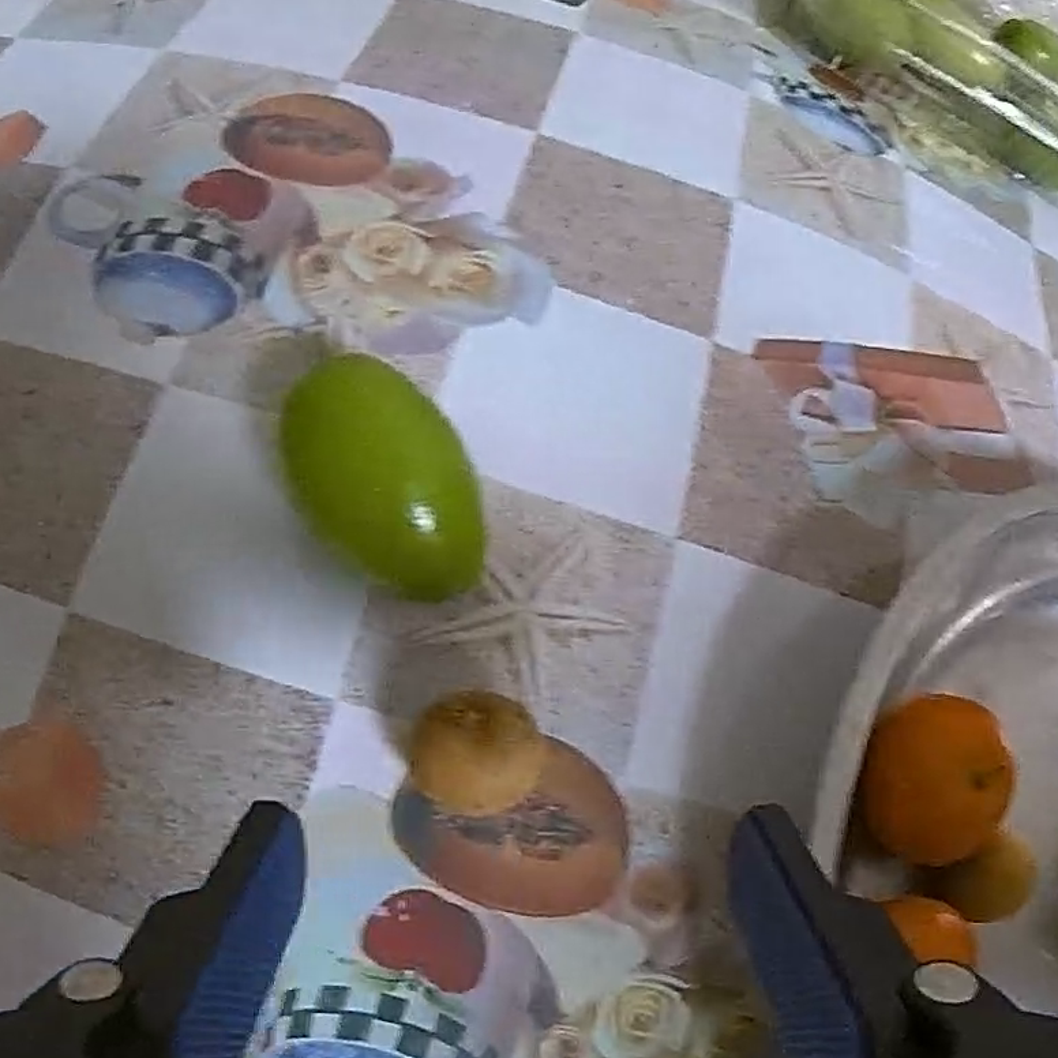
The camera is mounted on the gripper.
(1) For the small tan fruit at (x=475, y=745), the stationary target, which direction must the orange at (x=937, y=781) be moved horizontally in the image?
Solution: Left.
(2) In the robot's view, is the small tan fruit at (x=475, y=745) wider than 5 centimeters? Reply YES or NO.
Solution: NO.
